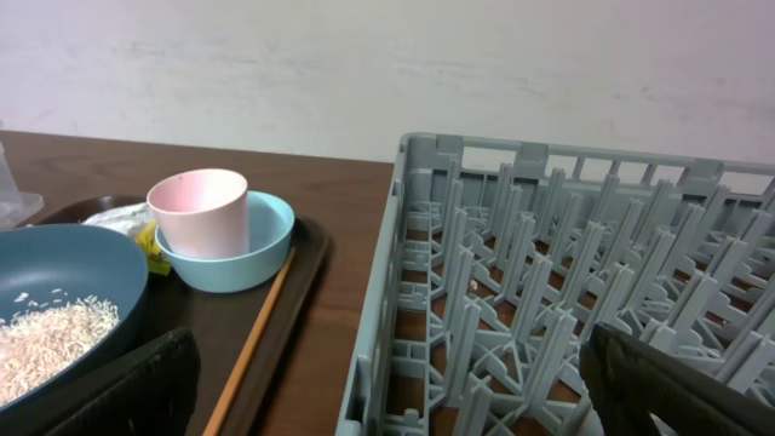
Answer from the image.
Input: What move do the gripper fingers need, in their own frame, to reach the stick @ (240, 367), in millimeters?
Output: 102 mm left / 141 mm down / 134 mm forward
Input: The bowl @ (233, 274), left or right of the fingertips, and how much, in millimeters?
Output: 127 mm left
Input: Find: distance between gripper tips and the rice @ (46, 338). (Unit: millimeters)
Output: 315 mm
Input: Quick sanity check: is the cup @ (197, 200) closer than 600 mm to the end effector tips? (yes/no)
Output: yes
Input: How far does the bowl @ (233, 274) lie from the point of view of this shot, in millimeters?
Output: 328 mm
